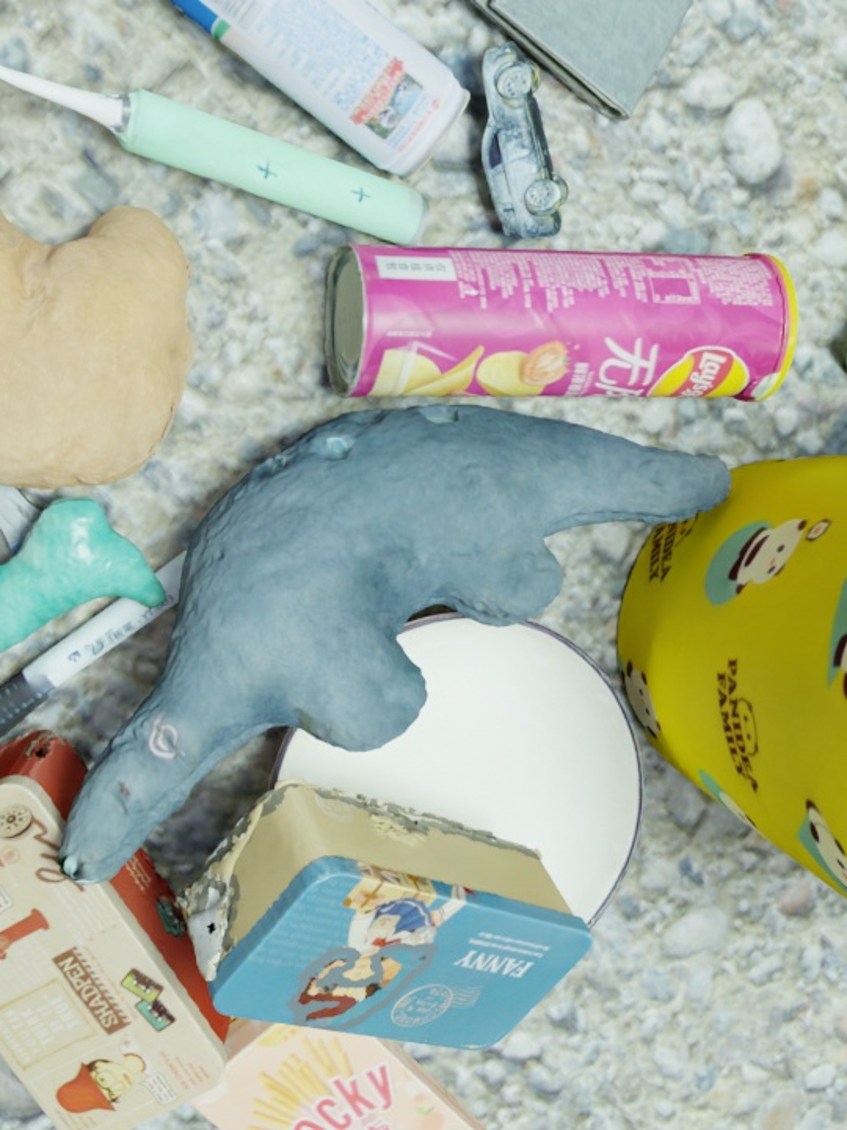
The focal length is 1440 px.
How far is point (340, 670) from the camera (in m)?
0.592
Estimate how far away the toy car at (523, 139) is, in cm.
66.9
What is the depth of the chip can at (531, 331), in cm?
67.0
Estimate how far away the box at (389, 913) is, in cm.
61.8
